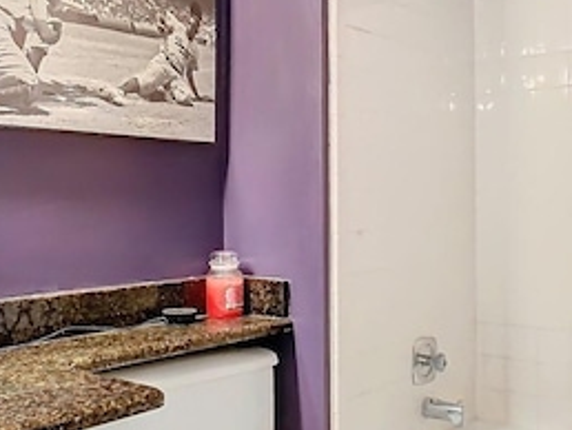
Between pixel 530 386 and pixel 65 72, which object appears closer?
pixel 65 72

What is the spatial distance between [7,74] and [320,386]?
1096mm

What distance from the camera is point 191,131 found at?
82.5 inches

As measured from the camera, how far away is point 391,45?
224cm

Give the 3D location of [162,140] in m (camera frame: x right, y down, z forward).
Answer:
(-0.33, -0.20, 2.09)

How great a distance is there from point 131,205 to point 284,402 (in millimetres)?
683

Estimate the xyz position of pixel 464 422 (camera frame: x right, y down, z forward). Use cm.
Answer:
(59, 68, 245)

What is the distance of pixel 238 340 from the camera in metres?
1.93

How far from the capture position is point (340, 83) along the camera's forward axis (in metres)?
2.06

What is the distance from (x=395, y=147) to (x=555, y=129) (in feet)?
1.92

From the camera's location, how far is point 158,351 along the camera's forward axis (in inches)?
67.8

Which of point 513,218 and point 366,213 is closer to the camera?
point 366,213

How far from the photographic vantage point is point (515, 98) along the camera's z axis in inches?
99.4

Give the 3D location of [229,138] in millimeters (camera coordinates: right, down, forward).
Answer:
(-163, -226, 2248)

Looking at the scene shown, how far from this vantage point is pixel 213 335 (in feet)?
6.11

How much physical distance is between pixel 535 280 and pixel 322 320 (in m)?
0.86

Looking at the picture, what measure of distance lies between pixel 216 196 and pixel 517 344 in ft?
3.73

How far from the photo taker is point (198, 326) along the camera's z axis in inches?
77.2

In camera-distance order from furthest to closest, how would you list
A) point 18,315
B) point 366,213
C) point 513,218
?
point 513,218, point 366,213, point 18,315

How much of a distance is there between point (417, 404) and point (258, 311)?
0.59m

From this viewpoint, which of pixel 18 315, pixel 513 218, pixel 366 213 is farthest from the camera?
pixel 513 218

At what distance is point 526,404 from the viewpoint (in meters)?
2.49
